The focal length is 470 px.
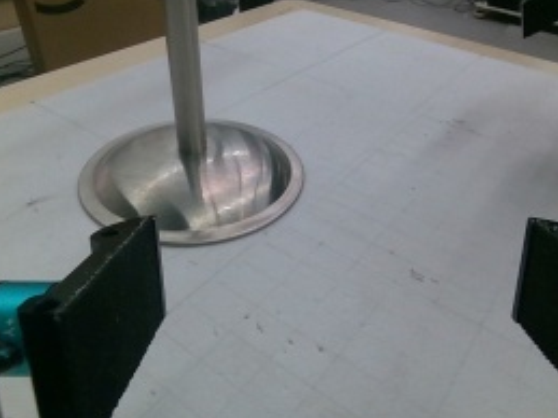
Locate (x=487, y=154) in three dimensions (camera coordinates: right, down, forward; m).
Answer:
(0.163, -0.043, 0.360)

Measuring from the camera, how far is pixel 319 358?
21.0 cm

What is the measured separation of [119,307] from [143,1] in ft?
6.492

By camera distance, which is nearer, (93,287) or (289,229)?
(93,287)

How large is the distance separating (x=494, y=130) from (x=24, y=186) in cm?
36.3

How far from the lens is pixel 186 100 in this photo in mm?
280

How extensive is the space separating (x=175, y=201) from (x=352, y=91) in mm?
229

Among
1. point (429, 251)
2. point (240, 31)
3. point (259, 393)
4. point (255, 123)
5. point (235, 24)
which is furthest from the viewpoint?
point (235, 24)

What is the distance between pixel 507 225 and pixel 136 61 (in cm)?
41.4

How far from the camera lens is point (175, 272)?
0.816ft

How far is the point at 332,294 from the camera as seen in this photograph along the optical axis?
24.1 cm

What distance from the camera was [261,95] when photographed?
42.4 cm

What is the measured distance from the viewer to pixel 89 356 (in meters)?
0.068

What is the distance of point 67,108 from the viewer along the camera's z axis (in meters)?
0.391

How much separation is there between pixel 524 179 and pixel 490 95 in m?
0.148

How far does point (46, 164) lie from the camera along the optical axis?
32.5cm

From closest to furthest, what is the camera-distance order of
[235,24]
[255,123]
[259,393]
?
[259,393] < [255,123] < [235,24]

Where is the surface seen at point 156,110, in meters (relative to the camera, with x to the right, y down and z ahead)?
(-0.102, -0.082, 0.394)

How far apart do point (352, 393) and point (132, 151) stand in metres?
0.223

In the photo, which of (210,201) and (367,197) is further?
(367,197)

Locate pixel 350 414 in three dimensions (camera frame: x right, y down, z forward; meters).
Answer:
(0.029, 0.084, 0.189)

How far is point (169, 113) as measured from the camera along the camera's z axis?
0.393m

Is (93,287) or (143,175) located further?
(143,175)
